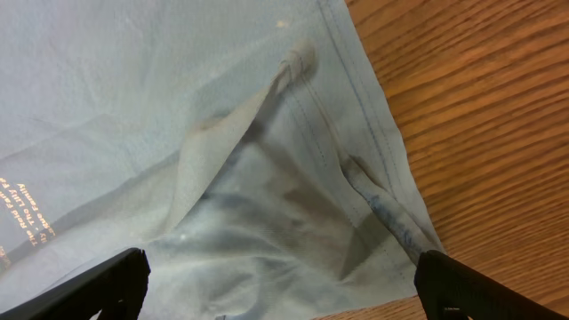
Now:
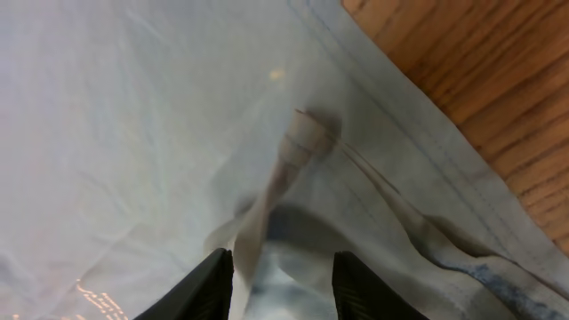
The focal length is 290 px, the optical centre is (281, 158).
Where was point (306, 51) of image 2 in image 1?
[309, 14]
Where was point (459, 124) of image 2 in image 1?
[387, 97]
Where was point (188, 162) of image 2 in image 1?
[181, 68]
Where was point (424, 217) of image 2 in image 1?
[349, 155]
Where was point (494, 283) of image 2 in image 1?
[380, 209]
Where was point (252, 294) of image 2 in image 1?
[199, 196]
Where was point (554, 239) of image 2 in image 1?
[418, 185]
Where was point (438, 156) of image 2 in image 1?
[370, 114]
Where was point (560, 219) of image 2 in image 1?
[424, 171]
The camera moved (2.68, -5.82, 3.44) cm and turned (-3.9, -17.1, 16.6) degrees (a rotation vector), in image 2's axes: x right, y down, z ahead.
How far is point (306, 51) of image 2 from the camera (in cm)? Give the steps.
Same point in image 1: (309, 14)
Lens distortion: small
Without the rotation = (309, 14) rotated by (3.9, 17.1, -16.6) degrees = (352, -36)
Disparity in y = -36 - 51 = -87 px
Pixels from centre = -36 - 158 = -194 px
Depth = (focal length · move down - pixels from centre · move ahead) / disparity = (290 · (-5.82) - (-194) · 3.44) / (-87) = (-1687.8 - (-667.36)) / (-87) = -1020.44 / (-87) = 11.7 cm
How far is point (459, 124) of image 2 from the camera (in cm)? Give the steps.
Same point in image 1: (387, 97)
Lens distortion: small
Without the rotation = (387, 97) rotated by (3.9, 17.1, -16.6) degrees = (472, 17)
Disparity in y = 17 - 124 = -107 px
Pixels from centre = 17 - 158 = -141 px
Depth = (focal length · move down - pixels from centre · move ahead) / disparity = (290 · (-5.82) - (-141) · 3.44) / (-107) = (-1687.8 - (-485.04)) / (-107) = -1202.76 / (-107) = 11.2 cm
